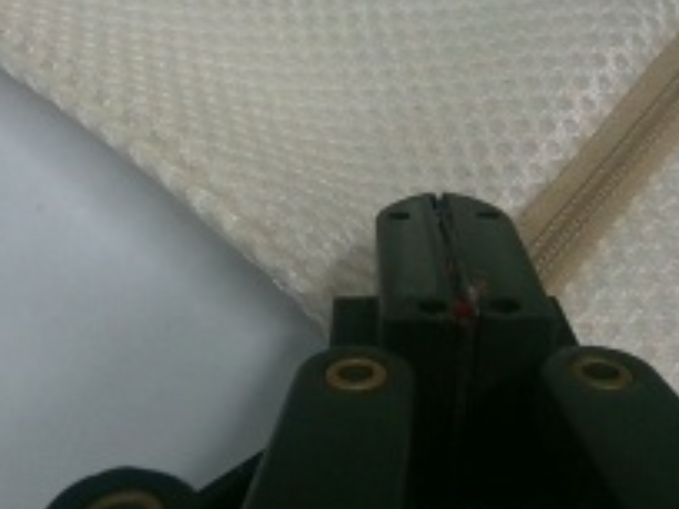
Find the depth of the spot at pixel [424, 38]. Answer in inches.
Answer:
5.1in
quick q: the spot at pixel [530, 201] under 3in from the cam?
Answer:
Nope
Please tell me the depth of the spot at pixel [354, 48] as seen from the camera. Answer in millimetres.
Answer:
129mm
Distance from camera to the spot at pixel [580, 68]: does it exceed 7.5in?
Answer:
Nope
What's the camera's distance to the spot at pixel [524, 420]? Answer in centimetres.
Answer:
7.6cm
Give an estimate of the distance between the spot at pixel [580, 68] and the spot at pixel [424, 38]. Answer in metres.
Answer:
0.029m
